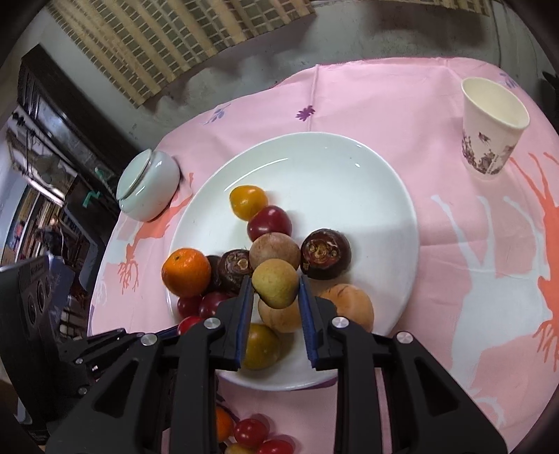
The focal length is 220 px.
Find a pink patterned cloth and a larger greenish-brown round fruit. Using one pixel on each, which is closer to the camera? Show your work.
Pink patterned cloth: at (400, 103), depth ≈ 20.8 cm
Larger greenish-brown round fruit: at (274, 278), depth ≈ 11.3 cm
Depths: 11.3 < 20.8
Answer: larger greenish-brown round fruit
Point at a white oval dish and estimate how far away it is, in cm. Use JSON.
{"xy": [328, 180], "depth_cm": 21.0}
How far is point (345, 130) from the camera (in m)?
0.231
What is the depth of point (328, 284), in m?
0.168
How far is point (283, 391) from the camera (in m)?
0.145
